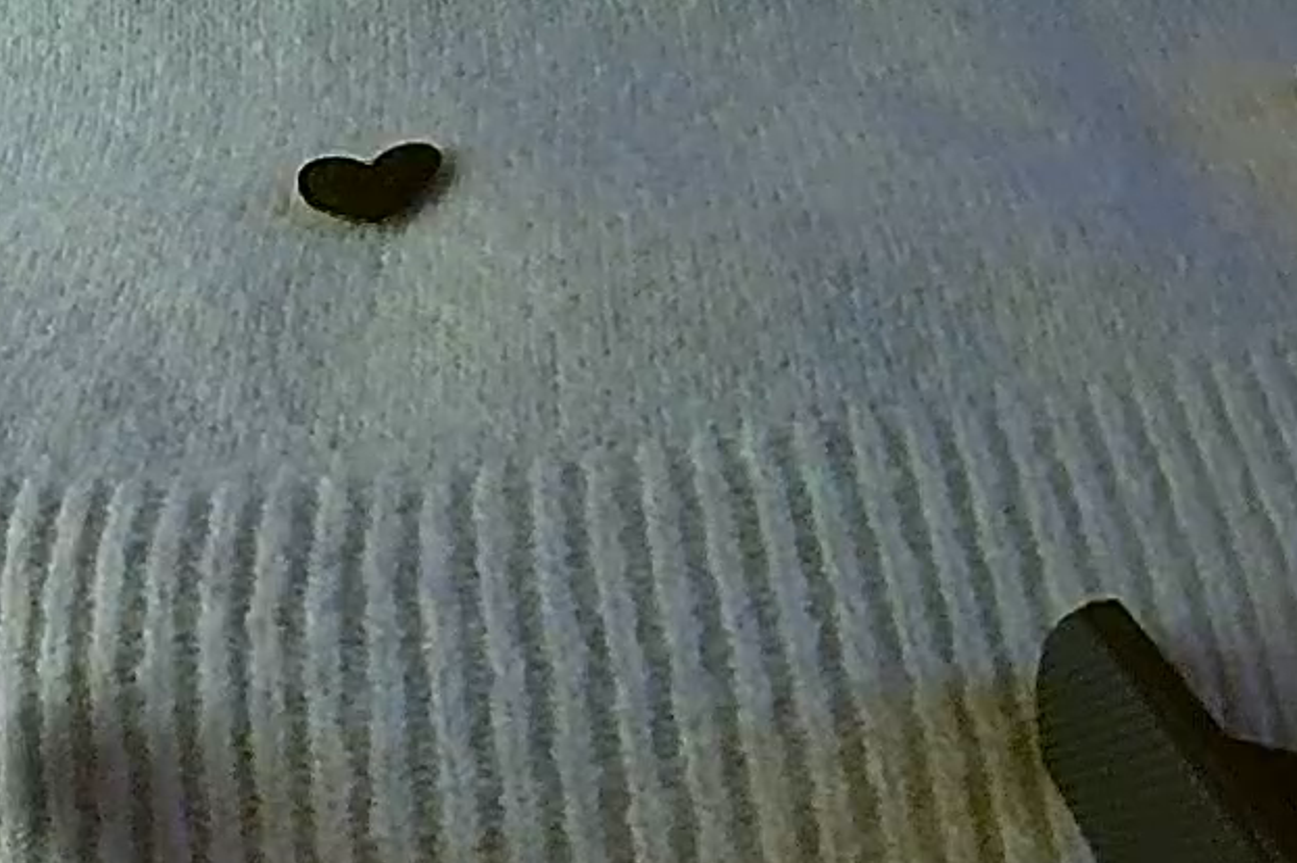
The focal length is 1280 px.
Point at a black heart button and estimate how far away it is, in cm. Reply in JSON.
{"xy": [338, 188], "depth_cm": 17.9}
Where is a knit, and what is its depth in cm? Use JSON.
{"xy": [534, 584], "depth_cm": 13.5}
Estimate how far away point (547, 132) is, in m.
0.182
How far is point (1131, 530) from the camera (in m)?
0.129
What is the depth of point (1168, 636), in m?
0.120
